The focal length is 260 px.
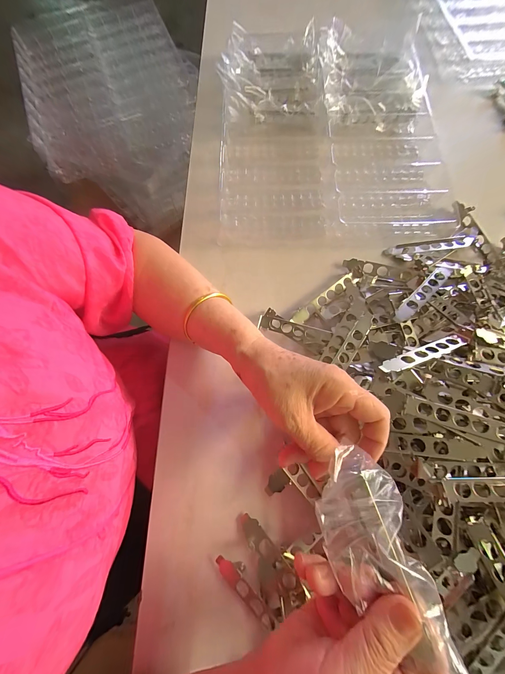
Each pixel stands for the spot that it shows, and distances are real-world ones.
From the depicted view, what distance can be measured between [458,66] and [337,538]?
764 millimetres

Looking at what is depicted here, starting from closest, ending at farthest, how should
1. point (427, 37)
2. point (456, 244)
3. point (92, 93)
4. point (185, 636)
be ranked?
point (185, 636) < point (456, 244) < point (427, 37) < point (92, 93)

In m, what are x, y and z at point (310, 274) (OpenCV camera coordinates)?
(0.082, -0.088, 0.362)

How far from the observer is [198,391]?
0.321 metres

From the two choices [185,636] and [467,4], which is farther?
[467,4]

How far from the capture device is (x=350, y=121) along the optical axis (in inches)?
16.47

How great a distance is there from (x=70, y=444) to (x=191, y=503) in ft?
0.535

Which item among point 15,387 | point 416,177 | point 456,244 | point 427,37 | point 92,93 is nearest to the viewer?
point 15,387

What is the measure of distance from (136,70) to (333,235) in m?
0.620

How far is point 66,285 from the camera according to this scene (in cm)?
23.2

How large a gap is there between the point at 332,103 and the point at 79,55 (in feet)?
1.980

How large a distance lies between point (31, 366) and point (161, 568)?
251 millimetres

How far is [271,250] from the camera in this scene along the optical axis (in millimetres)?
376

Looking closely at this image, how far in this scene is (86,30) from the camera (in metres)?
0.578

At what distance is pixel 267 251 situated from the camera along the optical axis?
376mm

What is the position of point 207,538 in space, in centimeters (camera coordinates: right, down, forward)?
(-4.9, 21.6, 27.4)

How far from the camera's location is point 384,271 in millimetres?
354

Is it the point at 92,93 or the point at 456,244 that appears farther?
the point at 92,93

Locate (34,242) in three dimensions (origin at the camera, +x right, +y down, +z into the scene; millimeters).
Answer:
(-169, -74, 198)

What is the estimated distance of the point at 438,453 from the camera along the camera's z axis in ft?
0.796

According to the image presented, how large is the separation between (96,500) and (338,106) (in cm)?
58.6

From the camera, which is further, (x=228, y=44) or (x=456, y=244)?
(x=228, y=44)

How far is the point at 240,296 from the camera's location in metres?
0.350
